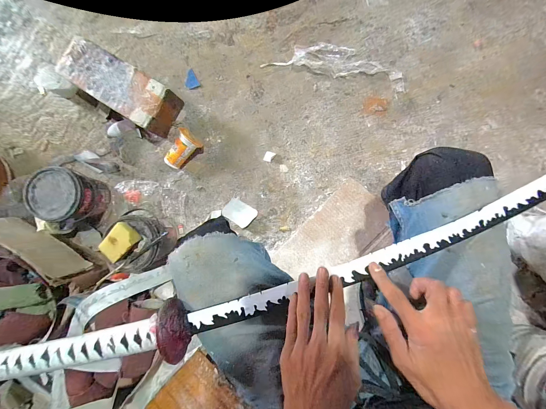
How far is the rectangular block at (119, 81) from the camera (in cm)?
65.1
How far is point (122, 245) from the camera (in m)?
0.507
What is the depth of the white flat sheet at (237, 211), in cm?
64.4
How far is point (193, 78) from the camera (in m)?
0.678
